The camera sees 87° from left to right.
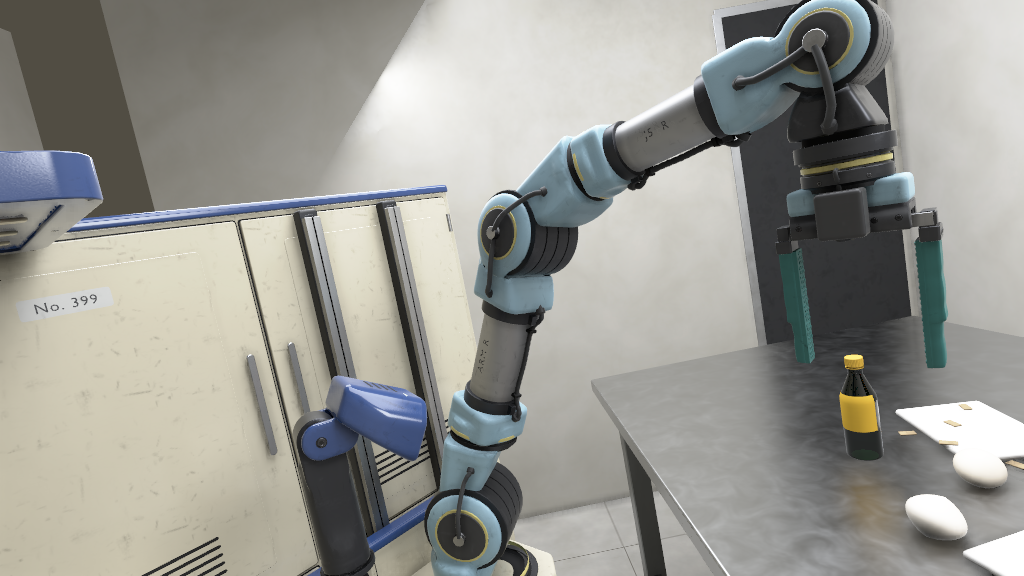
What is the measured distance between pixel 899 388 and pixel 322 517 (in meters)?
1.253

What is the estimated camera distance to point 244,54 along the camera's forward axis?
229.5 centimetres

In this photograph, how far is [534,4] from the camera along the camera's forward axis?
232.7 centimetres

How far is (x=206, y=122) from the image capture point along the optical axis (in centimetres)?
231.7

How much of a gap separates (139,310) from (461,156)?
1.862 meters

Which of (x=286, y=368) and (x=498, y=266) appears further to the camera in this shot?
(x=286, y=368)

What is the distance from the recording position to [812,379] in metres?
1.348

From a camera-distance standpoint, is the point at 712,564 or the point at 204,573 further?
the point at 712,564

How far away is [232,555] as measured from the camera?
2.255 feet

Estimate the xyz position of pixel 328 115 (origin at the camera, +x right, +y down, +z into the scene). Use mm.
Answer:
(-792, -745, 2336)

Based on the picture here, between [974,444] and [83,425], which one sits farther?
[974,444]

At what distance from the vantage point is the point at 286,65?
2.307 m

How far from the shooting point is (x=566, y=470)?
2551 mm

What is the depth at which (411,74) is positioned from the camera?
233.4 cm

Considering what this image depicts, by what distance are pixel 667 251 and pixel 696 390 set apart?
1150mm

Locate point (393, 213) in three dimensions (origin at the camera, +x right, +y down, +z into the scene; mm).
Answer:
(-189, -119, 863)

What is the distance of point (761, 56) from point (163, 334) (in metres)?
0.693

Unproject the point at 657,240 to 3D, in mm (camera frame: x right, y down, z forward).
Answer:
(661, -216, 2457)

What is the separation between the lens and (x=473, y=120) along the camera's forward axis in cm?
236.6

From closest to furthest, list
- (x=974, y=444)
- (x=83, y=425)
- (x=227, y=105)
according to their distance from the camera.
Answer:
(x=83, y=425)
(x=974, y=444)
(x=227, y=105)

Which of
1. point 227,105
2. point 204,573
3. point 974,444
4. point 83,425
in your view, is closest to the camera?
point 83,425

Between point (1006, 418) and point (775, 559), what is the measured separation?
586 millimetres

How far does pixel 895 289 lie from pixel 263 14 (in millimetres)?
3076
